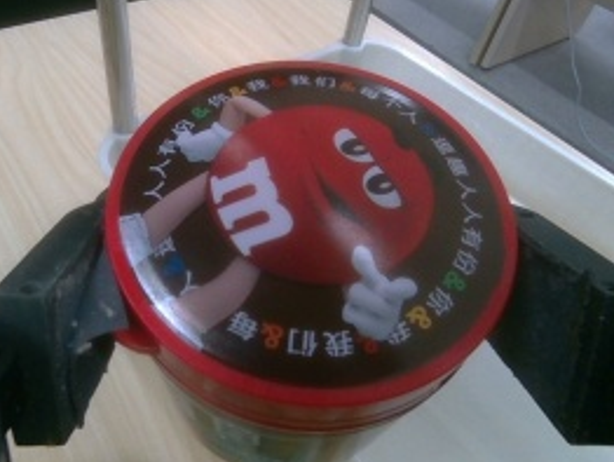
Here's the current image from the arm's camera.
[request] width of the red lid? Answer in m. Return JSON.
[reply] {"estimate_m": 0.063}
[request] The red lid is how far from the camera? Answer in m. Return JSON.
[reply] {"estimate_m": 0.078}
